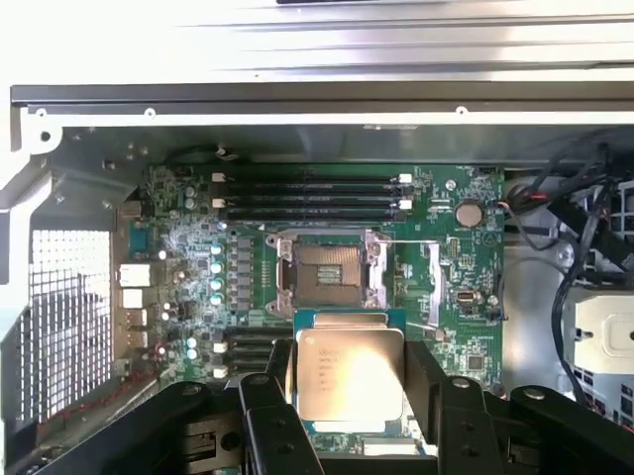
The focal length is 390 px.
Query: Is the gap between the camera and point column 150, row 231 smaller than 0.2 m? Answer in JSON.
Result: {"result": false}
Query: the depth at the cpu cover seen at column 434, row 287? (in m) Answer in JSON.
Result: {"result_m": 0.319}
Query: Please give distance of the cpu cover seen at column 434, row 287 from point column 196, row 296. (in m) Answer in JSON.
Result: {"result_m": 0.197}
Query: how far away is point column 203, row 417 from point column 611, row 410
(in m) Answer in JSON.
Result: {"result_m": 0.309}
